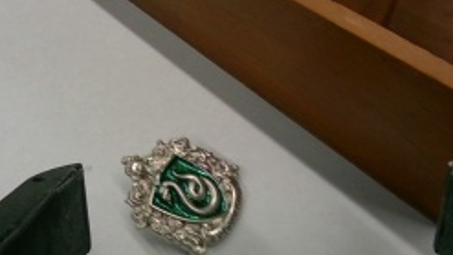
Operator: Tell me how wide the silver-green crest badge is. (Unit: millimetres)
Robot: 38
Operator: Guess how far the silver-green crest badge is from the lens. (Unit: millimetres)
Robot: 121
